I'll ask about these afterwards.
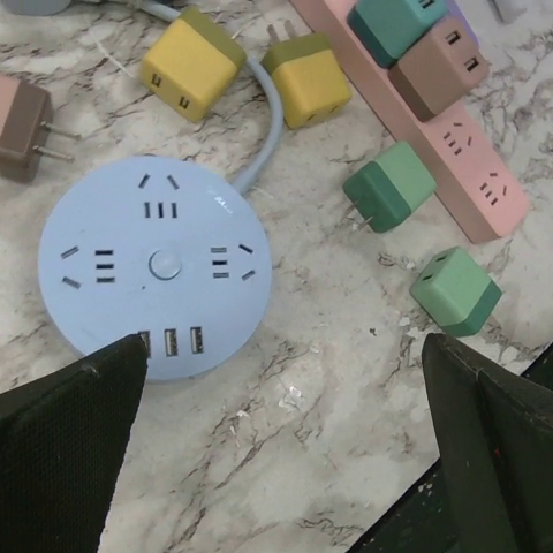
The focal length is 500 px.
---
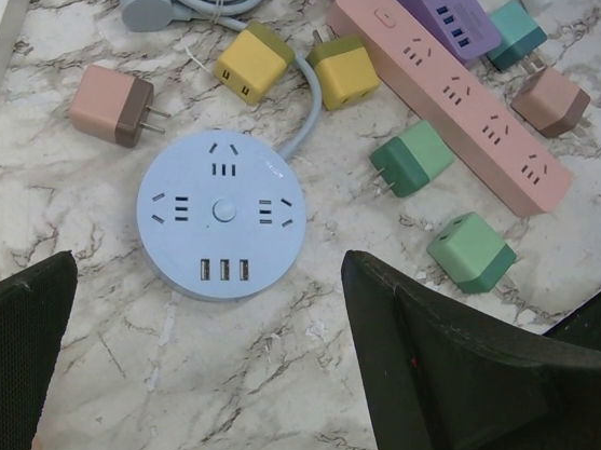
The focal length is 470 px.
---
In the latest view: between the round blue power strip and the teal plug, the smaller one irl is the teal plug.
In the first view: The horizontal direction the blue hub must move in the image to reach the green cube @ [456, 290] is right.
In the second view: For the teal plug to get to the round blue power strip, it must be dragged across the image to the left.
